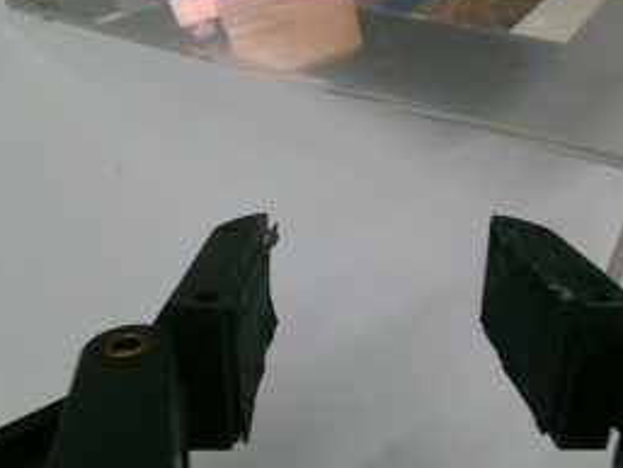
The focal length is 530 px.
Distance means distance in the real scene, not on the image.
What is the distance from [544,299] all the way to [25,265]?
17.5 cm

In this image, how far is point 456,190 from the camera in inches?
8.93

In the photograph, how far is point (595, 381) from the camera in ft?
0.244

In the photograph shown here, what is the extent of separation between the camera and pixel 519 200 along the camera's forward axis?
224mm

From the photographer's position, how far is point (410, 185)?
22.7 cm

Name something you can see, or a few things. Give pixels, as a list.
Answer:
- panel (510,76)

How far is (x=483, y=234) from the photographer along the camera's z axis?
20.9 cm

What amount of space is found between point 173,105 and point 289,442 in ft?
0.581

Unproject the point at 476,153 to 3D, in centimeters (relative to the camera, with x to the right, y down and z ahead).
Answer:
(7.8, -3.8, 24.6)

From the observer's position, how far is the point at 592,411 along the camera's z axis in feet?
0.249

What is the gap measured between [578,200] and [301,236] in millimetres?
124

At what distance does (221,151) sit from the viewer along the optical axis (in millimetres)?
239

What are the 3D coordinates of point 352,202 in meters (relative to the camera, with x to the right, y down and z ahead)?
(0.017, -0.013, 0.219)

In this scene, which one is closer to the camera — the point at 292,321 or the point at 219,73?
the point at 292,321

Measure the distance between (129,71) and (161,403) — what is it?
255 mm

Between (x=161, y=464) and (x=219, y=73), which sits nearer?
(x=161, y=464)

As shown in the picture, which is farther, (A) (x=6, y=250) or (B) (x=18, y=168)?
(B) (x=18, y=168)

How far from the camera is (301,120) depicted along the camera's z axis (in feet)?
0.848
